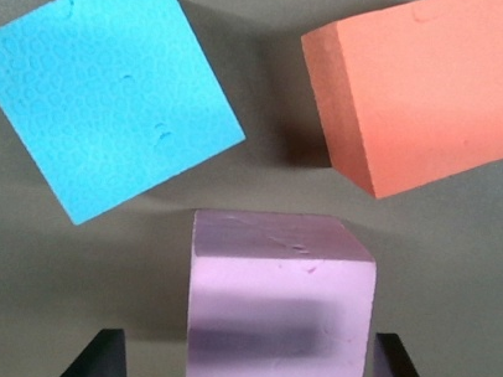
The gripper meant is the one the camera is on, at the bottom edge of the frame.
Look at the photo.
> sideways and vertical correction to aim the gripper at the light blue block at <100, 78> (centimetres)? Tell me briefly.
Roughly 4.2 cm left and 9.4 cm up.
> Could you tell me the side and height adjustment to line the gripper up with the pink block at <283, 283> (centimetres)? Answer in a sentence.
Shift 1.1 cm right and 2.9 cm up.
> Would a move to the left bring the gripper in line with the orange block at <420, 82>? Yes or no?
No
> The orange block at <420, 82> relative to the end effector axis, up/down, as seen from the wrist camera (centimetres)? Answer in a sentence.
Jog 9.4 cm up.
